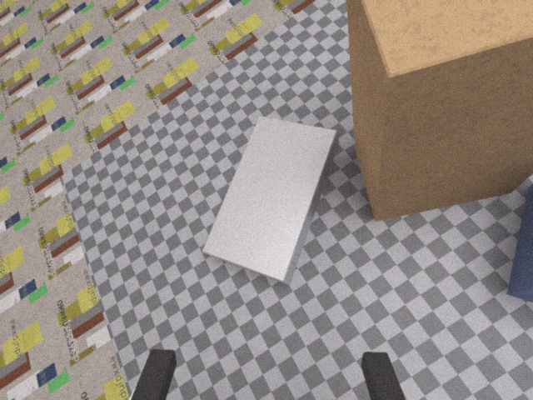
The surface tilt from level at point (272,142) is 0°.
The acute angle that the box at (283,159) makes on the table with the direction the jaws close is 69°.
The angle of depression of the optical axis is 65°.
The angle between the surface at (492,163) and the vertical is 0°.
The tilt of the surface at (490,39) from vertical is 89°.
